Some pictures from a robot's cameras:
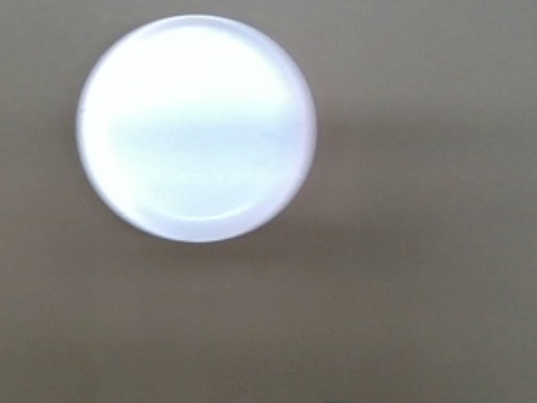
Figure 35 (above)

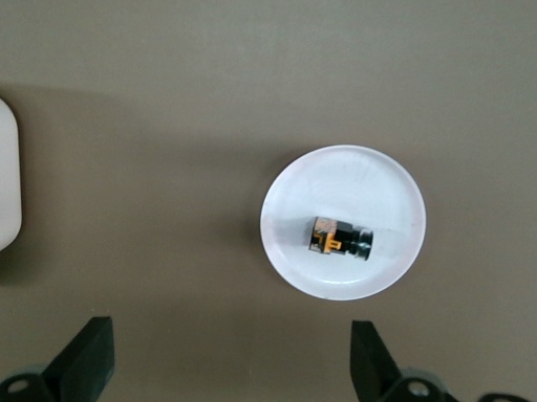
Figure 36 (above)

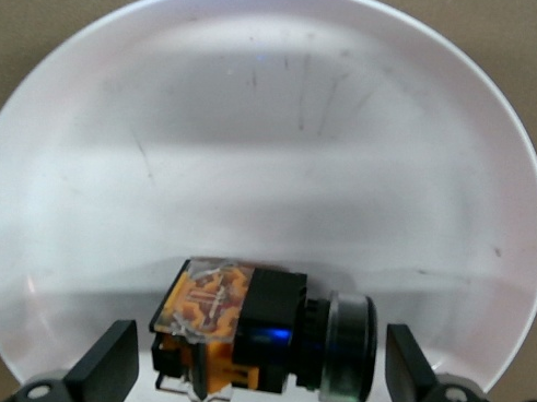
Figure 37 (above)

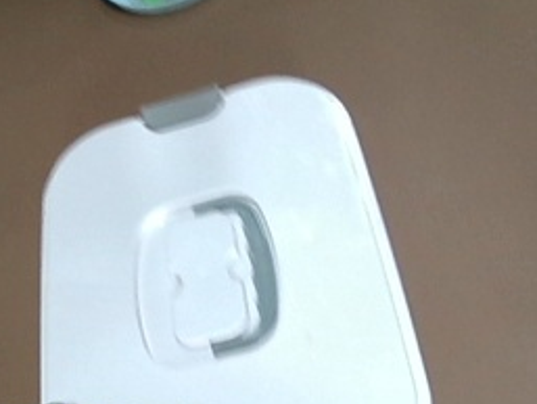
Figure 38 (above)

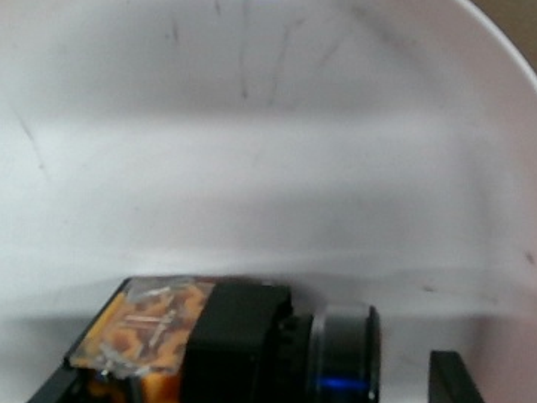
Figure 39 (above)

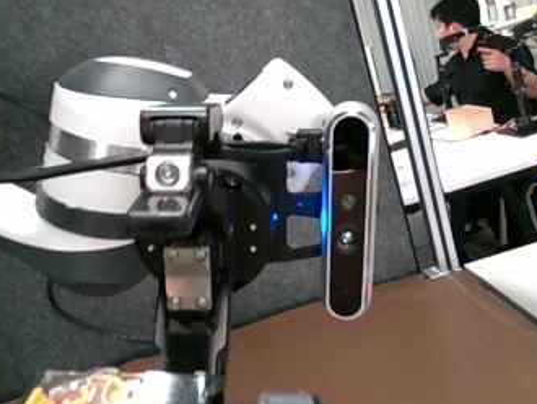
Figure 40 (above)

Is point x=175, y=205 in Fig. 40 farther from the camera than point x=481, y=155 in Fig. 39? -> Yes
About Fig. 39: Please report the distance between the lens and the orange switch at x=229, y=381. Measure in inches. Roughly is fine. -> 5in
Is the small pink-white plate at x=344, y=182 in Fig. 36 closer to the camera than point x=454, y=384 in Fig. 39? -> No
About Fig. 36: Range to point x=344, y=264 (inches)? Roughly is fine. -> 19in
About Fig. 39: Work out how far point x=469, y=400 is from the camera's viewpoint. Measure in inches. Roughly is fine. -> 5in
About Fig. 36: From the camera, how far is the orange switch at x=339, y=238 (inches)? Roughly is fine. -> 18in
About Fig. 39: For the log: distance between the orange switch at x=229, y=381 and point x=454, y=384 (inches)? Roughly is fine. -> 2in
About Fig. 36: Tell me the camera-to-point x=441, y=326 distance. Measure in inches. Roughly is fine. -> 20in
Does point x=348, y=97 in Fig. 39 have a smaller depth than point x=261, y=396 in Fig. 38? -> Yes
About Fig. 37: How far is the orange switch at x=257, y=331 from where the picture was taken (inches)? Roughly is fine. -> 5in
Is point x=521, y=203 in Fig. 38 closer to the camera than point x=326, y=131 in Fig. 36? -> No
